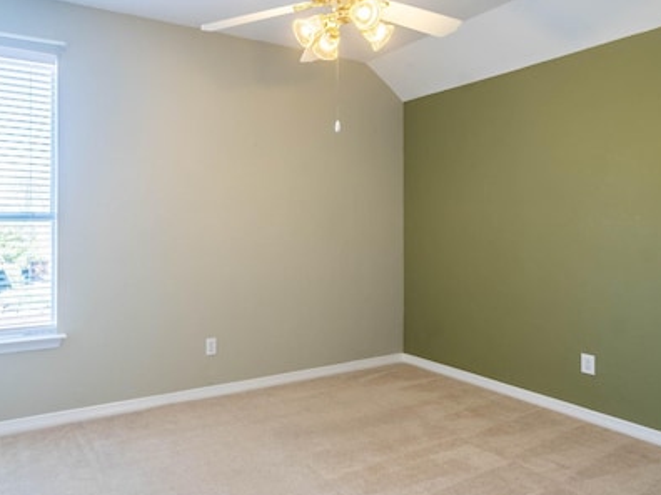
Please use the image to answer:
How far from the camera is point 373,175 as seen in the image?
4.43 m

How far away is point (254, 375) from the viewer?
3.74 metres

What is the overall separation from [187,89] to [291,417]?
2319mm

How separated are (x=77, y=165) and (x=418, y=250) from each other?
9.52 ft

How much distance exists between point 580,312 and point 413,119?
6.79 feet

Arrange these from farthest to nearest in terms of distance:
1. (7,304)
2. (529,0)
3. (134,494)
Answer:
(529,0), (7,304), (134,494)

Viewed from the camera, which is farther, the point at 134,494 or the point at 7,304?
the point at 7,304

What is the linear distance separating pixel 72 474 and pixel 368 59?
368cm

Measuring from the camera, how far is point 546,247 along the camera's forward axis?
3.67m

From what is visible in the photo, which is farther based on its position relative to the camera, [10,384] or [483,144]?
[483,144]

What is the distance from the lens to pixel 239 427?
2997mm

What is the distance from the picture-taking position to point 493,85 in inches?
154

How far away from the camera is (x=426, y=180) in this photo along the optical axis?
444cm

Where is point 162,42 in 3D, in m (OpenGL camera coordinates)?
(-1.14, 1.39, -3.18)

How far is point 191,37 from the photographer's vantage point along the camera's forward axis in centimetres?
331

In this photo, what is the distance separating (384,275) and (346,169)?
1022mm

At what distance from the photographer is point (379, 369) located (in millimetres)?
4375

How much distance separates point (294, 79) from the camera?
3.88 m

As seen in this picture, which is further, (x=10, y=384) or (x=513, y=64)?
(x=513, y=64)

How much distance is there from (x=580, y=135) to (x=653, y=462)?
6.34 feet

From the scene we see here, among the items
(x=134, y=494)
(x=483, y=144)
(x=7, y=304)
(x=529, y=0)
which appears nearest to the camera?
(x=134, y=494)

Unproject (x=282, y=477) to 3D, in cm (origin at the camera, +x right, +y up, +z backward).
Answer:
(-24, -113, -244)

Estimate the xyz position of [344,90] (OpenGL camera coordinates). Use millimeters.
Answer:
(100, 1320, -4182)
